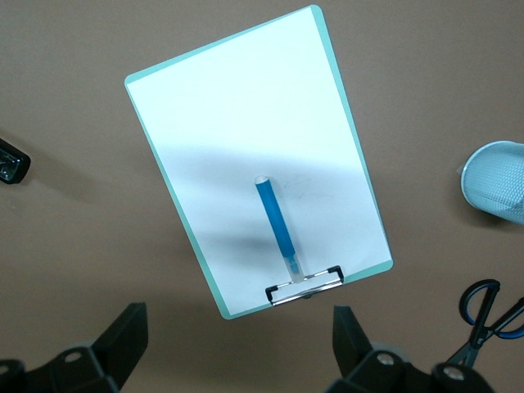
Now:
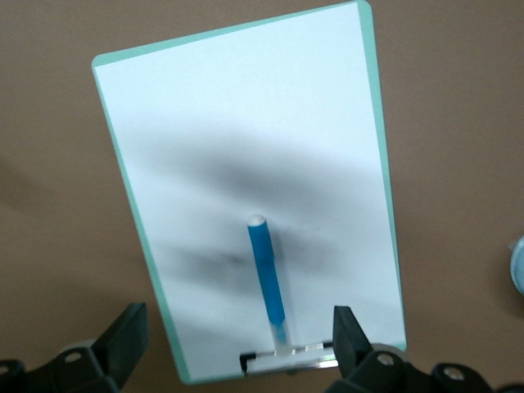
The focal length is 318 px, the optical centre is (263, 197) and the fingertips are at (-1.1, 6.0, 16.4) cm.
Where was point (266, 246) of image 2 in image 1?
[272, 198]
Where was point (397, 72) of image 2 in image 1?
[349, 54]
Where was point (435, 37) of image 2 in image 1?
[372, 23]
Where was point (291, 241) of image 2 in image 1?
[291, 193]
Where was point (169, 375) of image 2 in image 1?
[215, 314]
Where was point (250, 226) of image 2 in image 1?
[258, 183]
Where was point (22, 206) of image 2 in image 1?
[85, 198]
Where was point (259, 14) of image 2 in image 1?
[240, 26]
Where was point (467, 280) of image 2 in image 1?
[430, 202]
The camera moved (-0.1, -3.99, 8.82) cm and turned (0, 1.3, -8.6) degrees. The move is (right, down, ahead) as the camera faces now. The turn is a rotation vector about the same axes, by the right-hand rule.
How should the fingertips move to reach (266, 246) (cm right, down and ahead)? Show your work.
Match in image 1: (272, 198)
Lens distortion: small
Without the rotation = (272, 198) rotated by (0, -1.3, 8.6) degrees = (265, 199)
Parallax in y = 199 − 246 = -47 px
Pixels from centre = 199 − 197 = 2 px
Depth = (focal length × move down − pixels from centre × move ahead) / parallax = (318 × (-3.99) − 2 × 8.82) / (-47) = (-1268.82 − 17.64) / (-47) = -1286.46 / (-47) = 27.4 cm
Right of the camera = (x − centre x) × depth / focal length = (266 − 263) × 27.4 / 318 = 0.3 cm
Down from the camera = (y − centre y) × depth / focal length = (246 − 197) × 27.4 / 318 = 4.2 cm
From the fingertips = (right, down, depth) − fingertips = (0.3, 4.2, 27.4) − (-1.1, 6.0, 16.4) = (1.4, -1.8, 11.0) cm
Would the fingertips close on that exact spot? no
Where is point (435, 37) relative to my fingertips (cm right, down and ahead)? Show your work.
Match in image 1: (372, 23)
Lens distortion: small
Without the rotation = (372, 23) rotated by (0, -1.3, 8.6) degrees = (389, 42)
Parallax in x = 389 − 435 = -46 px
Pixels from centre = 389 − 263 = 126 px
Depth = (focal length × move right − pixels from centre × move ahead) / parallax = (318 × (-0.1) − 126 × 8.82) / (-46) = (-31.8 − 1111.32) / (-46) = -1143.12 / (-46) = 24.9 cm
Right of the camera ≈ 13.6 cm
Down from the camera ≈ -12.8 cm
From the fingertips = (right, down, depth) − fingertips = (13.6, -12.8, 24.9) − (-1.1, 6.0, 16.4) = (14.7, -18.8, 8.5) cm
Would the fingertips close on that exact spot? no
